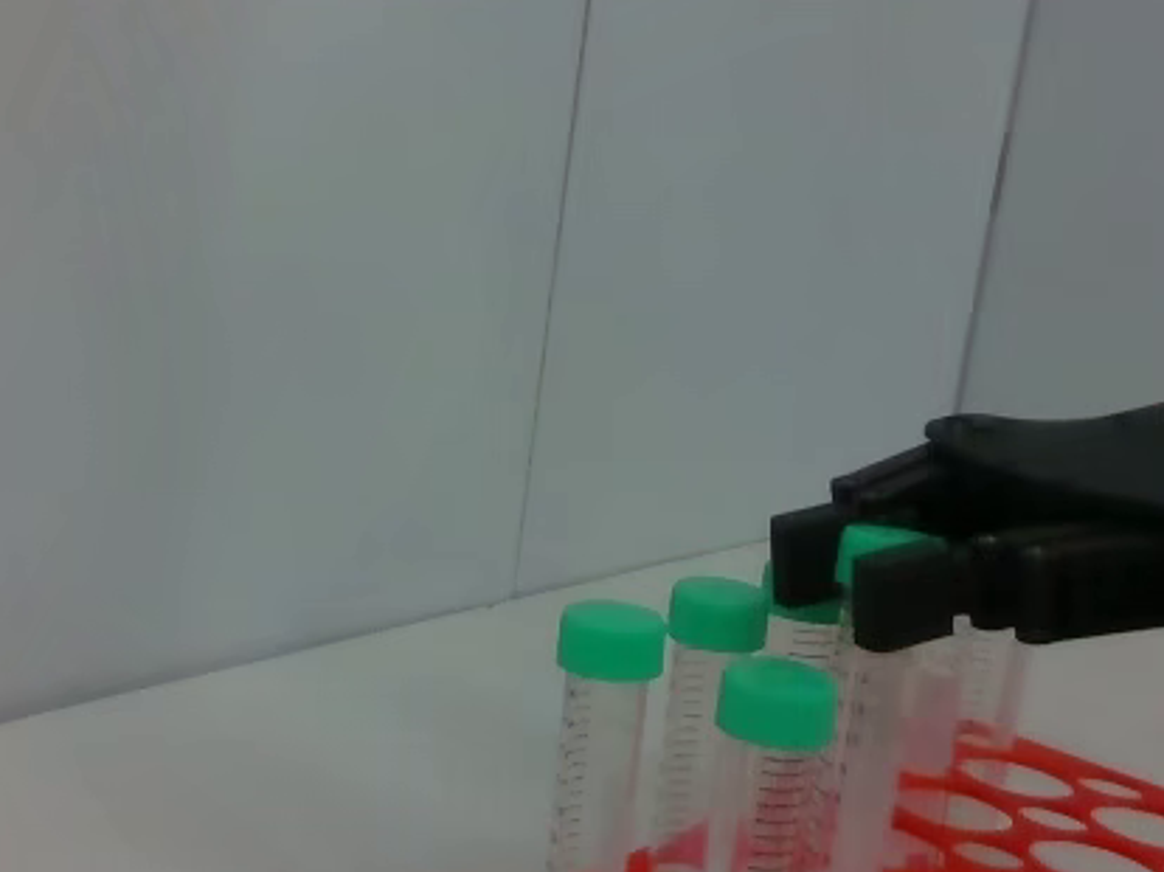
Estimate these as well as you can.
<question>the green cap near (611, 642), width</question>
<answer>2.1cm</answer>
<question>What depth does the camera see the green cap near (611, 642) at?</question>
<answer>33.0cm</answer>
